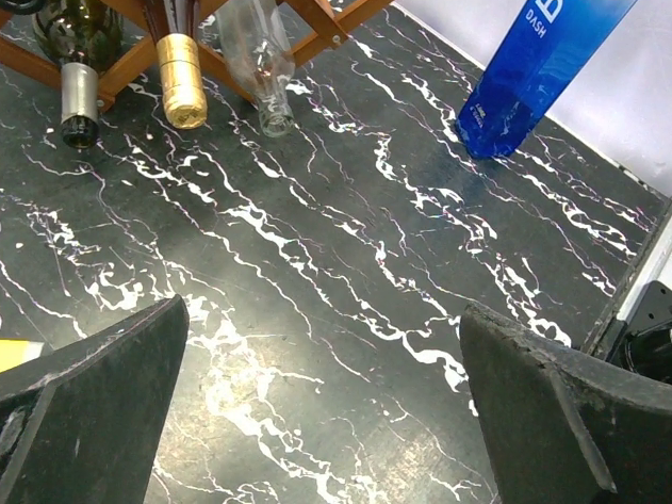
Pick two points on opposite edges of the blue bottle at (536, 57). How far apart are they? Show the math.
Real size ≈ 7.7 cm
Edge pixels: (507, 34), (568, 83)
Apparent size = sqrt((568 - 507)^2 + (83 - 34)^2) = 78 px
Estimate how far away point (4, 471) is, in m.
0.067
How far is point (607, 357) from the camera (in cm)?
43.7
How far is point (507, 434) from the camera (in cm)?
11.0
